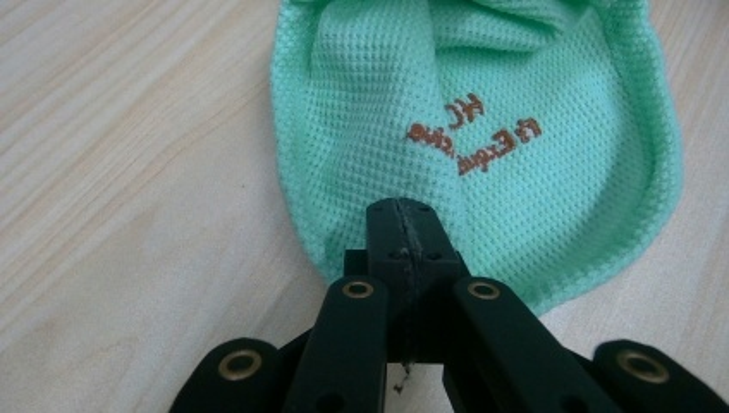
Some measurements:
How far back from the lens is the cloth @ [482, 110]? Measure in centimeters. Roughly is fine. 13 cm
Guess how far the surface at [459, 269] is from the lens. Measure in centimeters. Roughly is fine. 7 cm
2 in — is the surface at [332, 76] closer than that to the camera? no
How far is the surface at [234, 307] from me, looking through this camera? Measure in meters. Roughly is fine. 0.11 m
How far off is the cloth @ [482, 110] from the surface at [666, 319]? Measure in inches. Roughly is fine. 3 in
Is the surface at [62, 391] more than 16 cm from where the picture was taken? no
